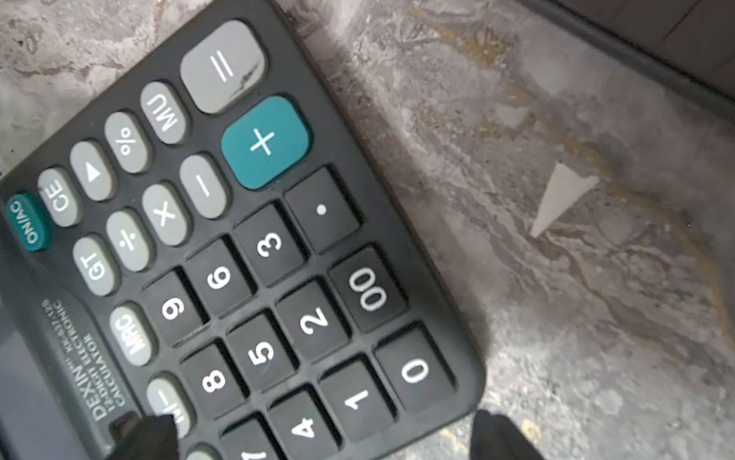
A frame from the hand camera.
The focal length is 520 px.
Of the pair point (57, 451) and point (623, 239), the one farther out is point (57, 451).
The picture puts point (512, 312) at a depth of 14.0 cm.
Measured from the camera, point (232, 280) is 13.4 cm away.
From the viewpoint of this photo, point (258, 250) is 13.1 cm away.
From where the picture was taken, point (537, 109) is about 12.5 cm away.
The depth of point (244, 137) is 12.7 cm.
